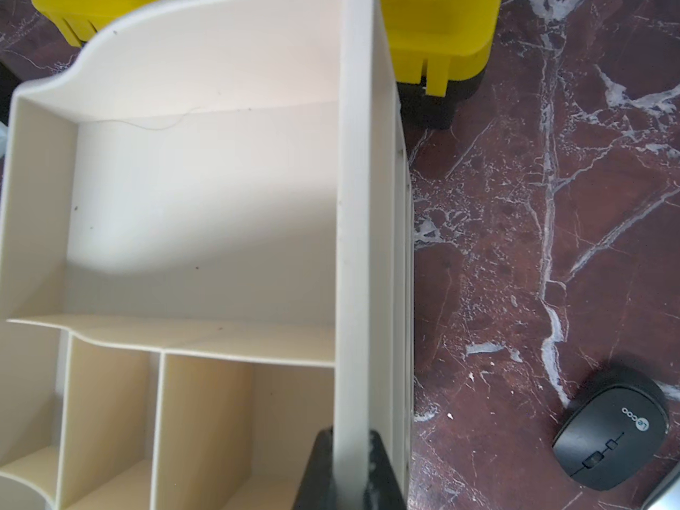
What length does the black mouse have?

100 millimetres

